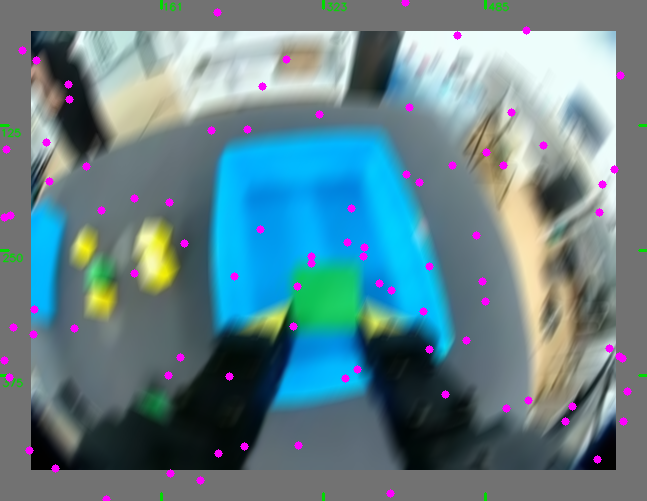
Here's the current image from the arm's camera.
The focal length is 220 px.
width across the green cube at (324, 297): 0.04 meters
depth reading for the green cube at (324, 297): 0.11 meters
